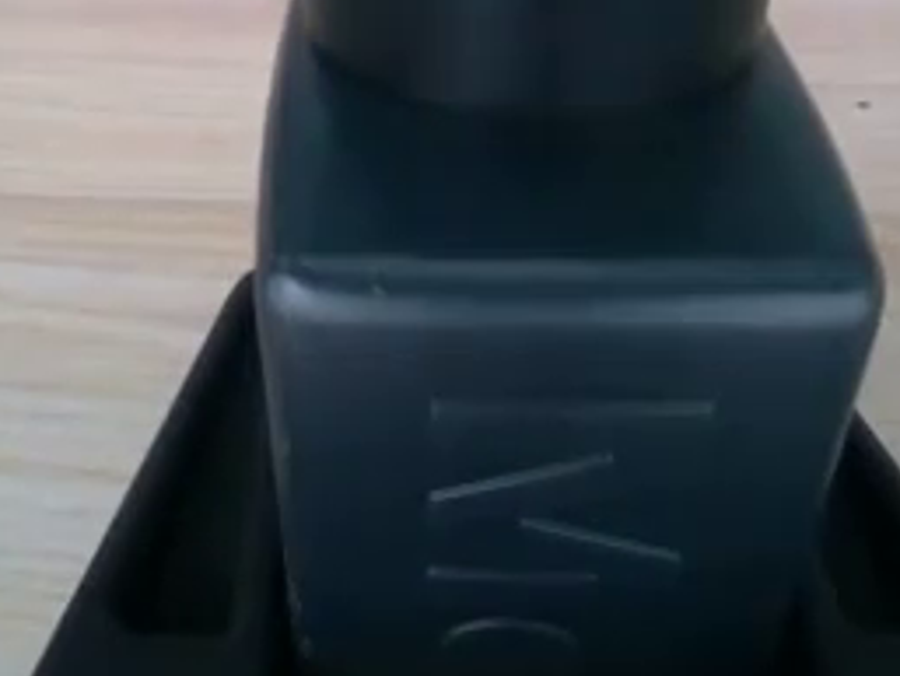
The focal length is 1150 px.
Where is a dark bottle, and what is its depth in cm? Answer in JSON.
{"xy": [576, 281], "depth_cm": 6.4}
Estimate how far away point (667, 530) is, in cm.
7.3
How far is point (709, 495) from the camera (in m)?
0.072
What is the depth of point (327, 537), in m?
0.075
